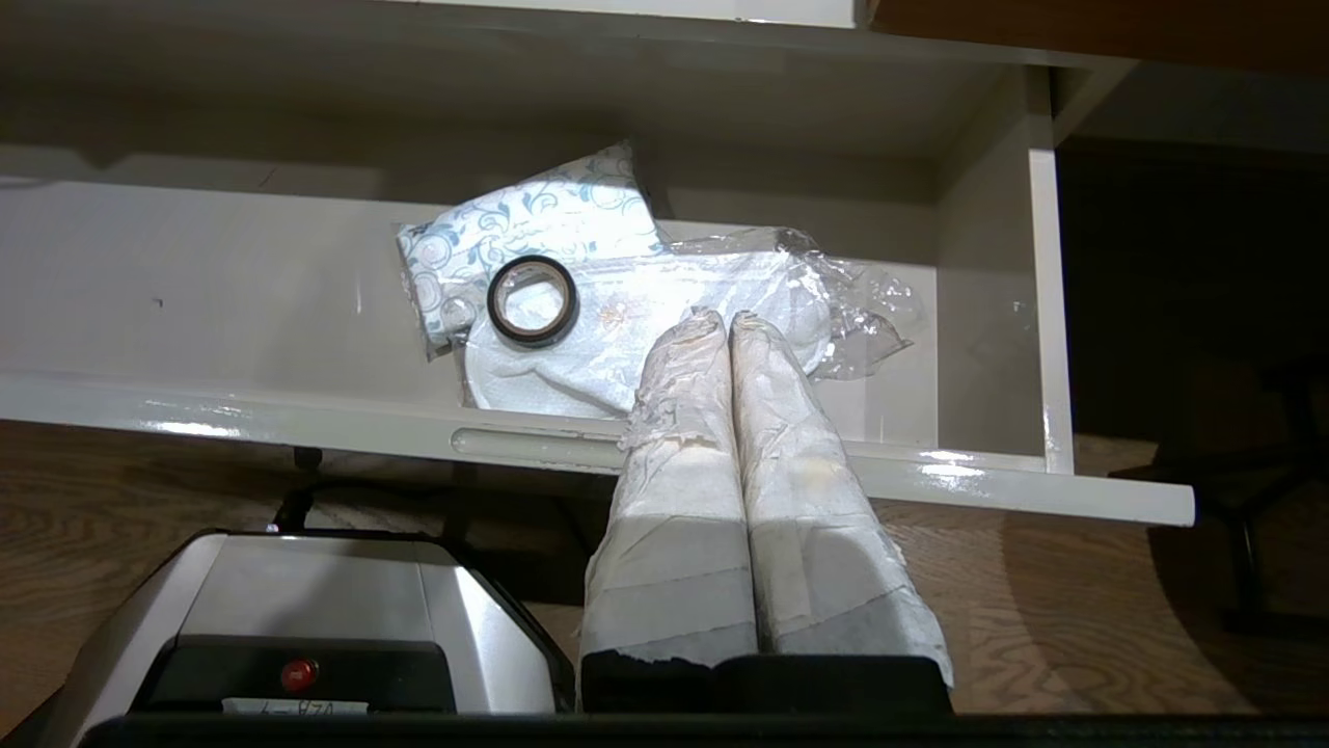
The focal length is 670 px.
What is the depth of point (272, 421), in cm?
31.1
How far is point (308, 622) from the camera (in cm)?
61.0
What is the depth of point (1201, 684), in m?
0.882
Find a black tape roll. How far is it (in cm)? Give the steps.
Pixel: (533, 268)
Opposite edges: (512, 261), (553, 343)
Size in the image = √((553 − 512)² + (343 − 261)²) = 92 px
True size ≈ 6.8 cm
Distance from the camera = focal length × true size ÷ size in the image = 670 × 6.8 ÷ 92 = 49.5 cm
